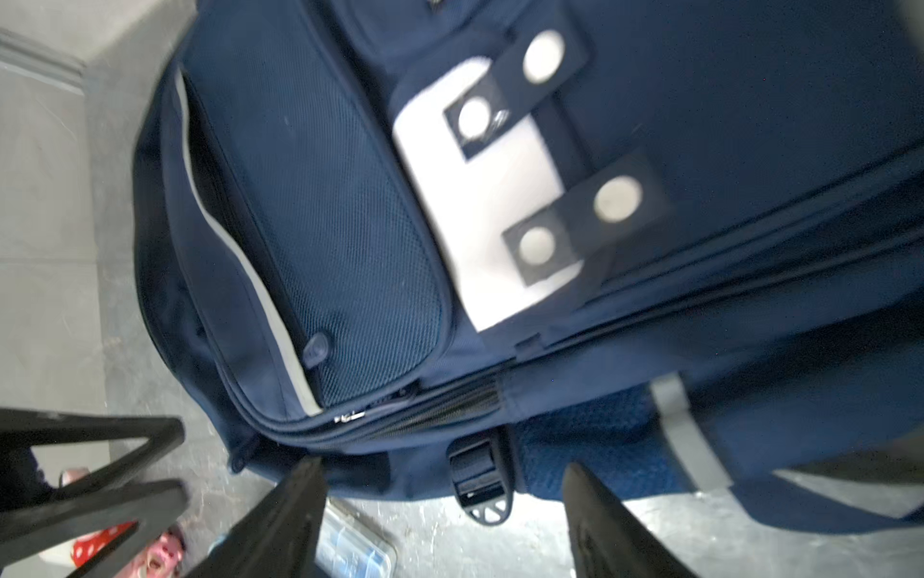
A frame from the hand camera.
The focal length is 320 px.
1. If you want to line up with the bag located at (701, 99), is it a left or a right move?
right
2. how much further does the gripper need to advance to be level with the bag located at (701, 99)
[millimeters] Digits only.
64
